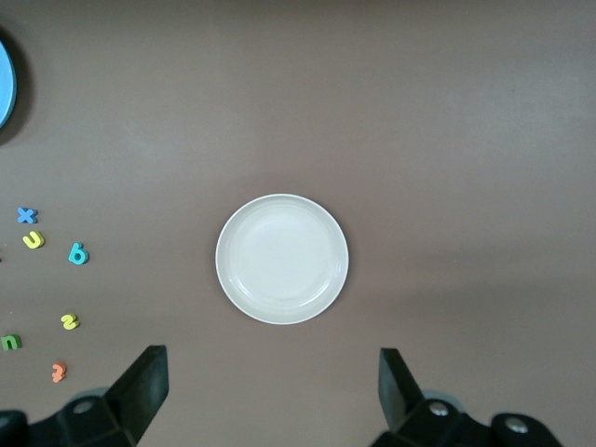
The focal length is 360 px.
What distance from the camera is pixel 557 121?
0.526 m

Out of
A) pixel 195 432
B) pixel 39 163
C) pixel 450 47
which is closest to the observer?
pixel 450 47

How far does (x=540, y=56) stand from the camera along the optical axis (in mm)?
517

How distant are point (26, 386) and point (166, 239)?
1.164ft

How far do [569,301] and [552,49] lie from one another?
37.8cm

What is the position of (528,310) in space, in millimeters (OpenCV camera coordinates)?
(357, 134, 559)

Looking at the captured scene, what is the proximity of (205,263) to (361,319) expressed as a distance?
262 mm

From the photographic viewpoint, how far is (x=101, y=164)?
554 millimetres

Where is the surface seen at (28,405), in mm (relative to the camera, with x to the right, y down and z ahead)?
(-460, 306, 605)

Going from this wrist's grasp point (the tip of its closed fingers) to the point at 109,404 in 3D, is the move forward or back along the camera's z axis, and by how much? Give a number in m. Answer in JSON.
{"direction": "back", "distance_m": 0.052}

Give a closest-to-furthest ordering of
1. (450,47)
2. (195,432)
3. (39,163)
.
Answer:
(450,47), (39,163), (195,432)

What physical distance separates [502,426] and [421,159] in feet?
1.591

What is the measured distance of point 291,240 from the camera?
0.552 metres

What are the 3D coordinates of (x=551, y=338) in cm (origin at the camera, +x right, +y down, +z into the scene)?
(39.7, 17.9, 56.3)

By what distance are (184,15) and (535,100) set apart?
1.736ft

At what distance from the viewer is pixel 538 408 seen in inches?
22.66

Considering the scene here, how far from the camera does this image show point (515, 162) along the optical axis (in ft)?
1.754

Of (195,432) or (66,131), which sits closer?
(66,131)

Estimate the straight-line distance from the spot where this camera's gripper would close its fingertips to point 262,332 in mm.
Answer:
432

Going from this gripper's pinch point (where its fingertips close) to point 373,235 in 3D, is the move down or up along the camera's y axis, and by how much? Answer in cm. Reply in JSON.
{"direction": "up", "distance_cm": 4.4}

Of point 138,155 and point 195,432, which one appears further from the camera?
point 195,432

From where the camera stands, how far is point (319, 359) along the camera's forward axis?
1.900ft

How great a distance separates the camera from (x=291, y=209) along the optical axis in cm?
54.2

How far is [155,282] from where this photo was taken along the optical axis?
22.59 inches

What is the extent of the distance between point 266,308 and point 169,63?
39.7cm

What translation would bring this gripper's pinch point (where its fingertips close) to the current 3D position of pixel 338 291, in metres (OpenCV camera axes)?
(0.068, 0.040, 0.381)

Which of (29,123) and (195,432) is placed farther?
(195,432)
